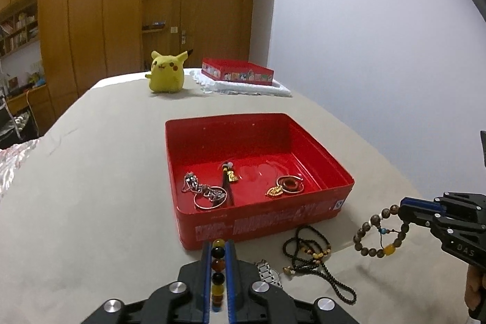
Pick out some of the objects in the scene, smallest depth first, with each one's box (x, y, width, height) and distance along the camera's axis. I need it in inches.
- silver metal watch: [255, 259, 28, 30], 8.8 in
- black bead necklace: [282, 225, 75, 80], 9.2 in
- silver bracelet: [182, 172, 46, 38], 12.4 in
- red open box: [165, 113, 189, 137], 16.9 in
- yellow Pikachu plush toy: [145, 51, 43, 42], 24.7 in
- red open box: [201, 58, 73, 28], 28.0 in

